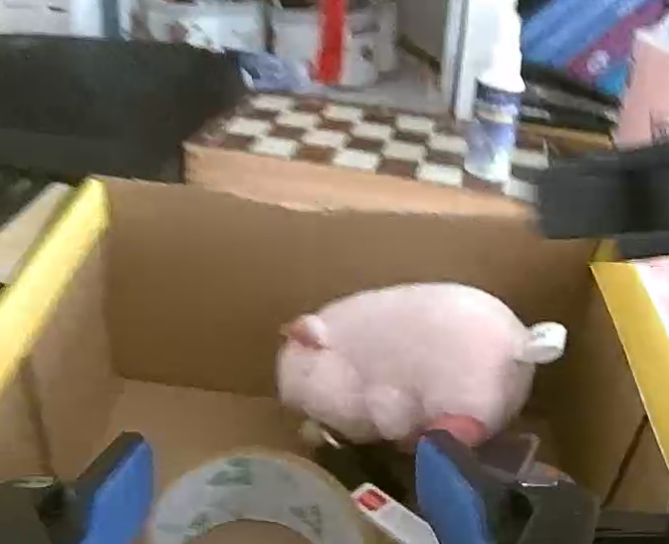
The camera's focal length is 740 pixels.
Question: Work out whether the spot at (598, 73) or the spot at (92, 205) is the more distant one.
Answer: the spot at (598, 73)

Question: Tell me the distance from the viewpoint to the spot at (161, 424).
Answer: 35.5 cm

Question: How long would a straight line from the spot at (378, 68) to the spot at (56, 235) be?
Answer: 58.2 cm

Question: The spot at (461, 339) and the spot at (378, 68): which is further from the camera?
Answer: the spot at (378, 68)

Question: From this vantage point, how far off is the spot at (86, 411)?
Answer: 32.3 cm

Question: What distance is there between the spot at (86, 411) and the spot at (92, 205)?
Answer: 9.4 cm

